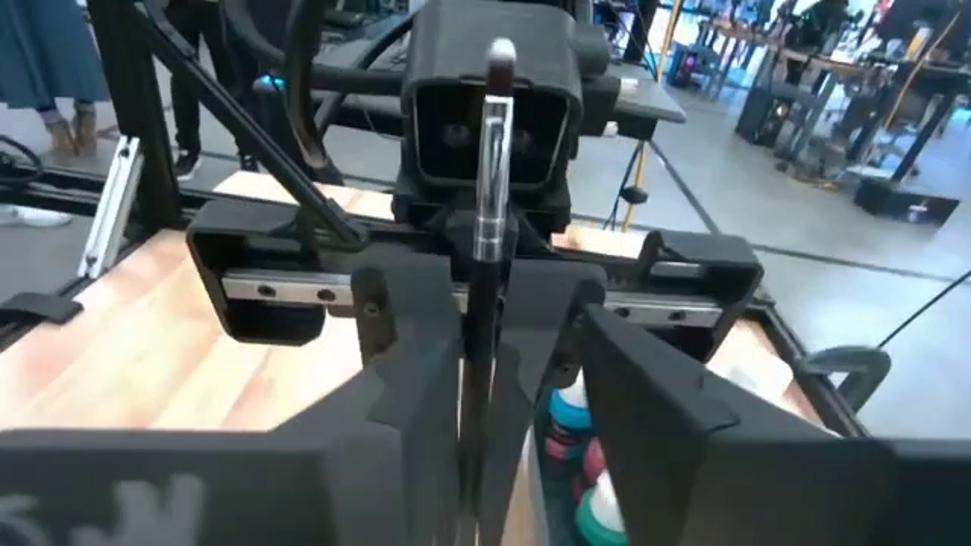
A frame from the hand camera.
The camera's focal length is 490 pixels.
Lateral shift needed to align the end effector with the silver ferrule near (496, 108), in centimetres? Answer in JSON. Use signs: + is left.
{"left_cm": 0.8}
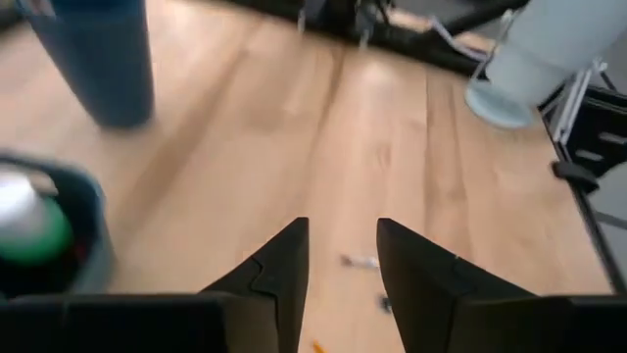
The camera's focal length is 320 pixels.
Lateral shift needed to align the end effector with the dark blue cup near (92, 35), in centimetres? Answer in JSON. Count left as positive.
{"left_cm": 17.7}
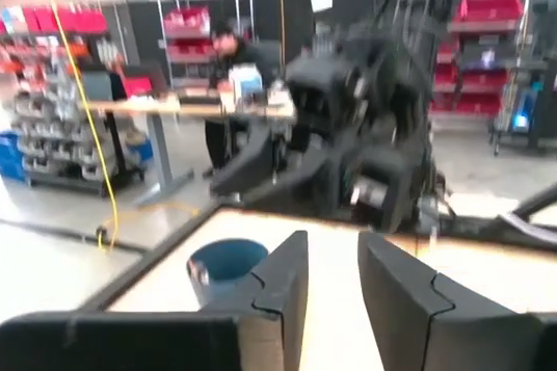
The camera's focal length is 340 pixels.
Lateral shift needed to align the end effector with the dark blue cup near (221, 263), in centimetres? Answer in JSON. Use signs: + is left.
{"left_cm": 10.2}
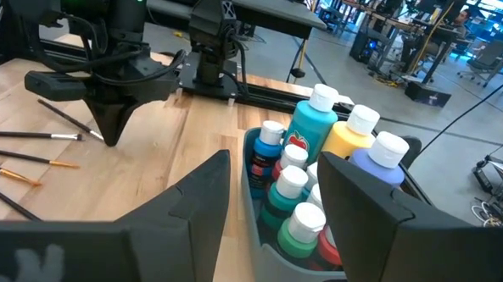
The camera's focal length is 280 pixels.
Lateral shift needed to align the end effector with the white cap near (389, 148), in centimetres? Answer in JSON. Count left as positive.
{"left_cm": -10.7}
